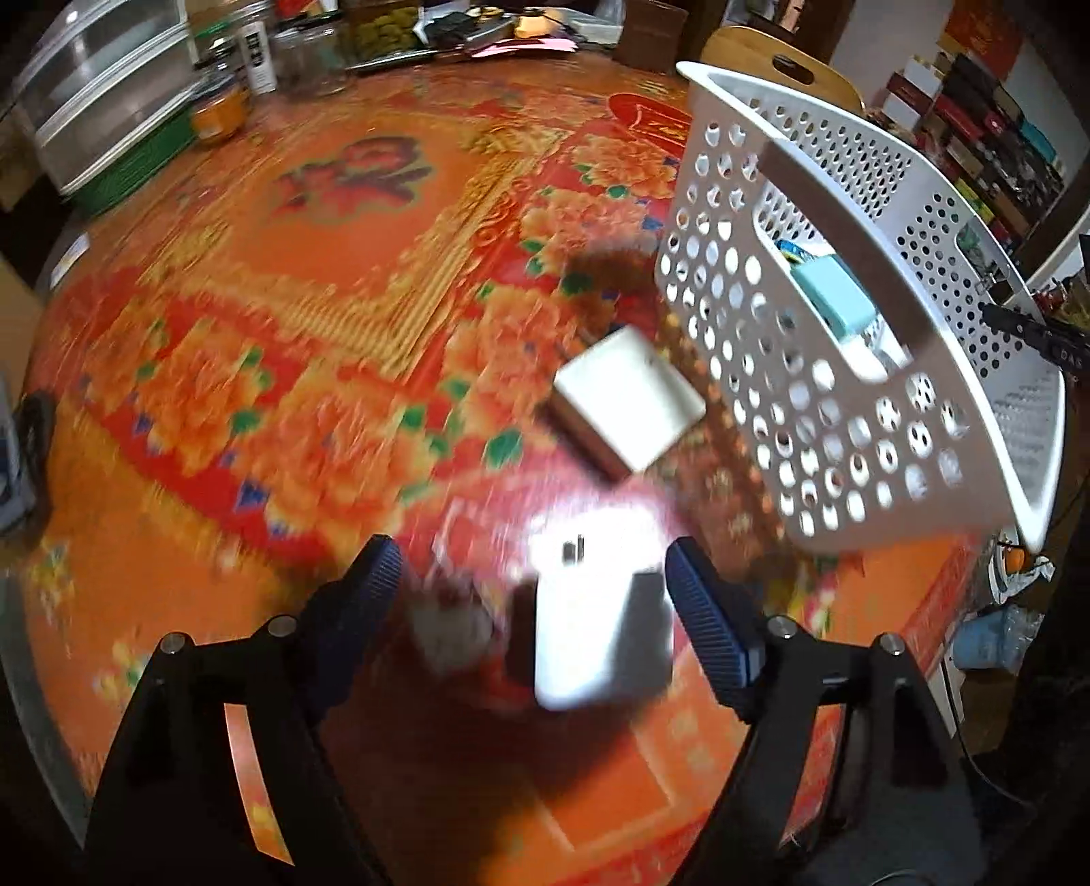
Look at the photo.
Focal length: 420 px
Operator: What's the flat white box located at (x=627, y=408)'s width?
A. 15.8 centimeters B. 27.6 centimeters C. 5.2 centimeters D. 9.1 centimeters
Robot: C
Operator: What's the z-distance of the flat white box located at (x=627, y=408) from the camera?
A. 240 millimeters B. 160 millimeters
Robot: B
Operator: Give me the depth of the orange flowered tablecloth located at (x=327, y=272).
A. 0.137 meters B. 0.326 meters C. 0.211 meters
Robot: C
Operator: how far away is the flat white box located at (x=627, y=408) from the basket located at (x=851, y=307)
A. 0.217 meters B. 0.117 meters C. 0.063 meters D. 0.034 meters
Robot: B
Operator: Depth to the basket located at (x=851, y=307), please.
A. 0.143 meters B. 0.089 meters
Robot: A
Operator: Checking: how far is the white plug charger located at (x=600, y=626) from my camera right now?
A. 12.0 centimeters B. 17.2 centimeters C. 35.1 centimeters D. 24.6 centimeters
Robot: A
